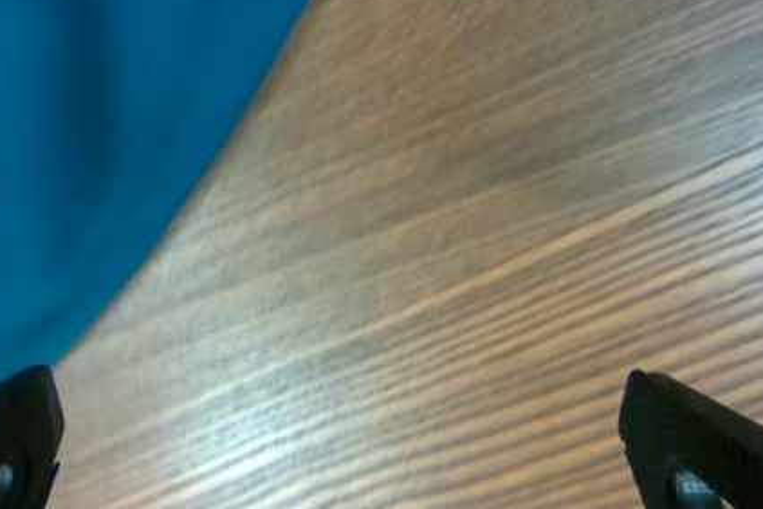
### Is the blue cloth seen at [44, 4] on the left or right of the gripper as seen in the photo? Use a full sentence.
To line up with the blue cloth seen at [44, 4], the gripper must shift left.

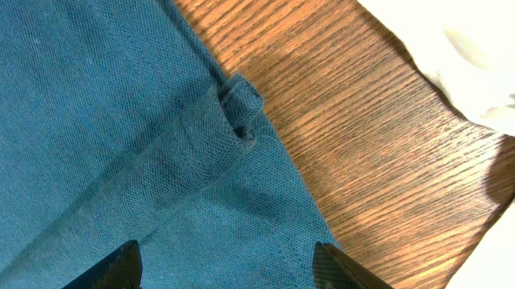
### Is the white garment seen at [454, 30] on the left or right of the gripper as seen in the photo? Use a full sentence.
To line up with the white garment seen at [454, 30], the gripper must shift right.

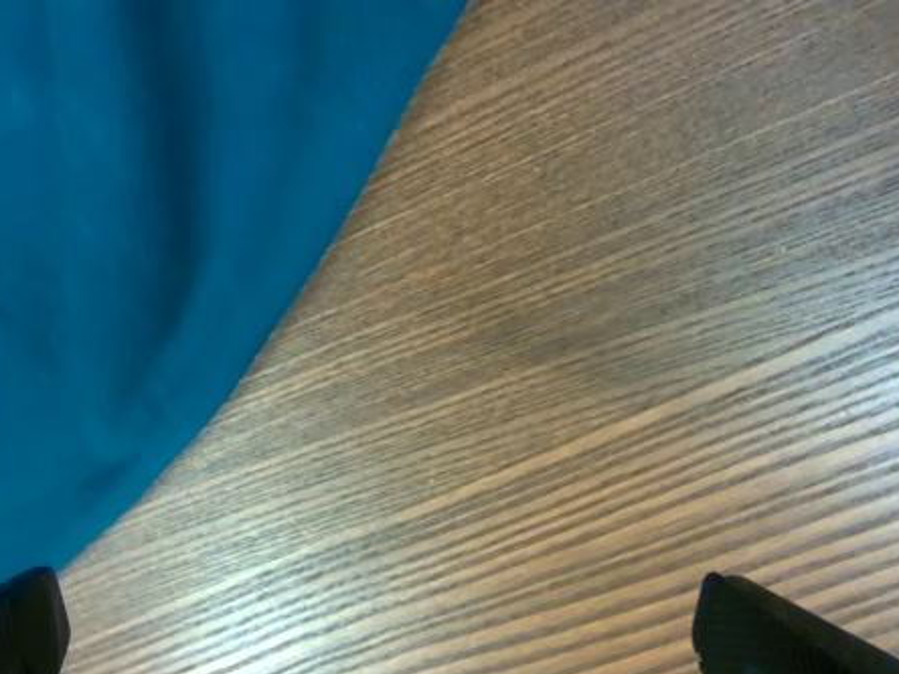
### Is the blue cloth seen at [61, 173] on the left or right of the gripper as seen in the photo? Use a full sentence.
To line up with the blue cloth seen at [61, 173], the gripper must shift left.

